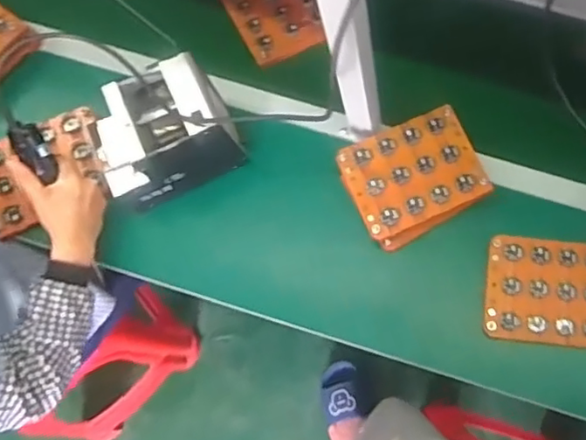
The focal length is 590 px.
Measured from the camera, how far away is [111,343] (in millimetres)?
1401

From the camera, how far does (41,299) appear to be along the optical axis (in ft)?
2.863

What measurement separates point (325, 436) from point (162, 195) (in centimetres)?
89.2

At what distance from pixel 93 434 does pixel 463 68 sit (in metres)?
1.333

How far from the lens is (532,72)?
3.159 ft

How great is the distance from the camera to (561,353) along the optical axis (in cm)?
90.7

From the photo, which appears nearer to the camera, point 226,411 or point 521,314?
point 521,314

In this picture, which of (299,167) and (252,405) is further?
(252,405)

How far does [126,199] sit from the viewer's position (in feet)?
3.063

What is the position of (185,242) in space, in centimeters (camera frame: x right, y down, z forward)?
(-15.7, 3.5, 98.1)

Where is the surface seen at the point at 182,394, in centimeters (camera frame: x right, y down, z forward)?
(-28.0, 47.2, 172.3)

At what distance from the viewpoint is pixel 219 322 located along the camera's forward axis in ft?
5.573

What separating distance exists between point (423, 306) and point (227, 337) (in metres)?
0.807

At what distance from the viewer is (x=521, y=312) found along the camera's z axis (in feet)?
2.642

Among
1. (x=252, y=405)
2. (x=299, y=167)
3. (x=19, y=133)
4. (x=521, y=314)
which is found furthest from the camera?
(x=252, y=405)

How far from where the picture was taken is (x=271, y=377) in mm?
1618

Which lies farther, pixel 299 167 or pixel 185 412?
pixel 185 412

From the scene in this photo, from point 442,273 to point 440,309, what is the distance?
0.216ft

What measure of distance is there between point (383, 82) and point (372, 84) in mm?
384

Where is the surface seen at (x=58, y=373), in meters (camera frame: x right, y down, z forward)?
(-0.296, 0.201, 0.874)

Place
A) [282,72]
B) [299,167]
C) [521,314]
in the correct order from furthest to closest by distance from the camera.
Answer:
[282,72]
[299,167]
[521,314]

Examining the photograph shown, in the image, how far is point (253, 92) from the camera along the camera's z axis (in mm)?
1021

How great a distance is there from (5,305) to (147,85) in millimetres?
386
